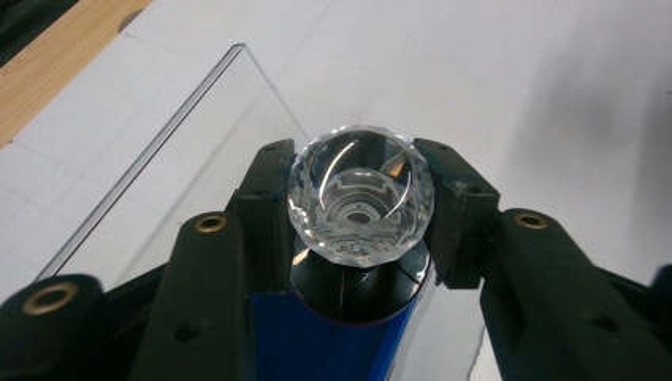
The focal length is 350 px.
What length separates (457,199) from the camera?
0.258ft

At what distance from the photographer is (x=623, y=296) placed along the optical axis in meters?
0.07

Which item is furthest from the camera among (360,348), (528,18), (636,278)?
(528,18)

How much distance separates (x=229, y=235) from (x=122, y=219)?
18.4 cm

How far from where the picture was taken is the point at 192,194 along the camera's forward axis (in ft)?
0.73

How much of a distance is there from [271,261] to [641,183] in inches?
9.55

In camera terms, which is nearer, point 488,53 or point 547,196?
point 547,196

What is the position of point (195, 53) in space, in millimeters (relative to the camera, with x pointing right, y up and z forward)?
(-114, 111, 277)

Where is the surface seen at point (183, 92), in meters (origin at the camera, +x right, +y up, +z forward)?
(-0.116, 0.074, 0.259)

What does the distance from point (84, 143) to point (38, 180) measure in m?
0.04

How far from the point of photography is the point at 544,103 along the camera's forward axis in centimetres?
24.0

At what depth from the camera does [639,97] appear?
0.783ft

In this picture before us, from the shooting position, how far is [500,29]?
27.2 cm

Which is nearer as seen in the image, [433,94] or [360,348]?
[360,348]

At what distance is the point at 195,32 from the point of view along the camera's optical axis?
0.942 feet

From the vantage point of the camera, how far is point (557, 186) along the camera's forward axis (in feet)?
0.70

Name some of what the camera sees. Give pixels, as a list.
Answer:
- faceted clear knob (360, 194)

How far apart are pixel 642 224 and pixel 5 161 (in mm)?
417
